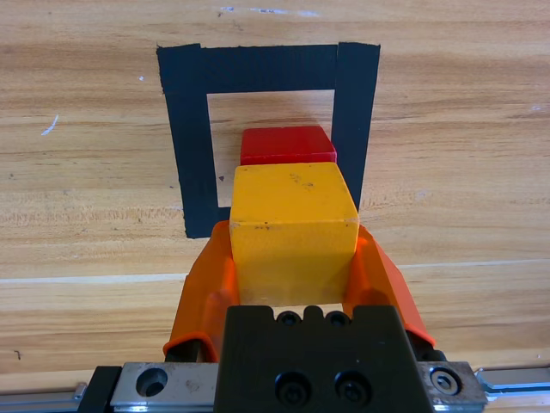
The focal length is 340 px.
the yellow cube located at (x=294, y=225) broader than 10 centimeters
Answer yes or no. no
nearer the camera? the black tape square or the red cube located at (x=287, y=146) red cube
